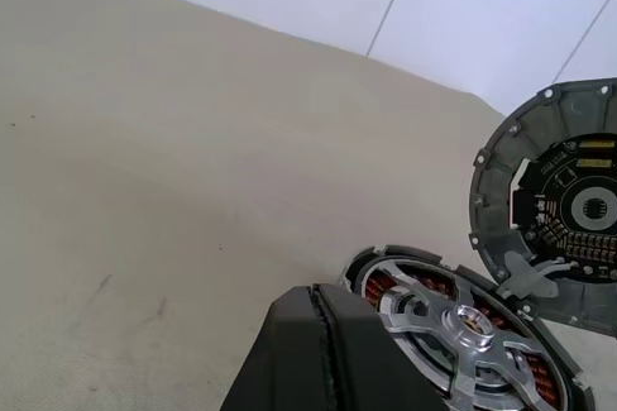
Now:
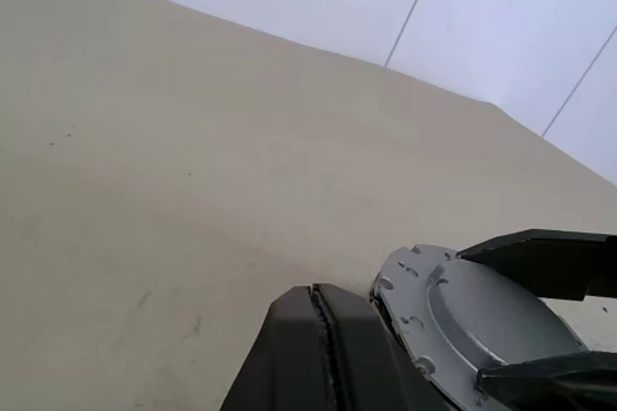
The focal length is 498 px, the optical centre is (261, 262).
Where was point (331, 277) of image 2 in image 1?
[305, 263]
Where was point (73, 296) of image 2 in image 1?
[29, 278]
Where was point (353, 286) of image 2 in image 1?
[328, 271]
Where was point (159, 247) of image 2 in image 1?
[124, 229]
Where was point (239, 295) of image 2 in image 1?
[207, 278]
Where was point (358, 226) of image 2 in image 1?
[334, 211]
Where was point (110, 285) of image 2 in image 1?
[69, 267]
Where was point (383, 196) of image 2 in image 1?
[361, 182]
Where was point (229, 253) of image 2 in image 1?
[198, 236]
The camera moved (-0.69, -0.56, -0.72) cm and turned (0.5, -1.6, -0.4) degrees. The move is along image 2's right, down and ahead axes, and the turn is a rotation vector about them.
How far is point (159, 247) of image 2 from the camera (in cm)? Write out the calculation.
Match in image 1: (124, 229)
Lens distortion: small
With the camera's turn undone = (124, 229) rotated by (-0.5, 1.6, 0.4) degrees = (139, 233)
Parallax in x = 139 - 159 = -20 px
Pixels from centre = 139 - 261 = -122 px
Depth = (focal length * move right - pixels from centre * move ahead) / parallax = (498 * (-0.69) - (-122) * (-0.72)) / (-20) = (-343.62 - 87.84) / (-20) = -431.46 / (-20) = 21.6 cm
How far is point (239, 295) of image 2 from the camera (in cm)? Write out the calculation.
Match in image 1: (207, 278)
Lens distortion: small
With the camera's turn undone = (207, 278) rotated by (-0.5, 1.6, 0.4) degrees = (221, 282)
Parallax in x = 221 - 239 = -18 px
Pixels from centre = 221 - 261 = -40 px
Depth = (focal length * move right - pixels from centre * move ahead) / parallax = (498 * (-0.69) - (-40) * (-0.72)) / (-18) = (-343.62 - 28.8) / (-18) = -372.42 / (-18) = 20.7 cm
